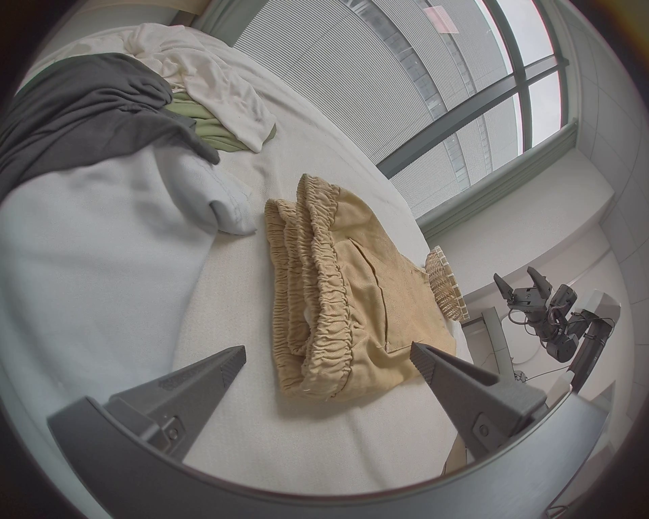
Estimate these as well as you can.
### What is the true 3D distance from the point at (245,341) to the point at (399,194)? I need it in inches. Roughly is fine. Spell it out.
Fifty-five inches.

### What is the true 3D distance from the point at (194,201) to the point at (454,196)? I need it in inches. Roughly is fine. Spell it out.
Eighty-three inches.

### What is the true 3D distance from the point at (224,398) to the point at (298,245)? I need it in inches. Roughly is fine. Spell it out.
Four inches.

### Find the difference in distance from the camera, the point at (399,194) versus the point at (298,245). I need it in inches. Roughly is fine. Spell it out.
Forty-four inches.

### farther from camera: the point at (224,398) or the point at (245,341)?
The point at (245,341).

### Can you tell how far the point at (219,350) is from the camera? I need it in inches. Roughly is fine. Spell it out.
Three inches.

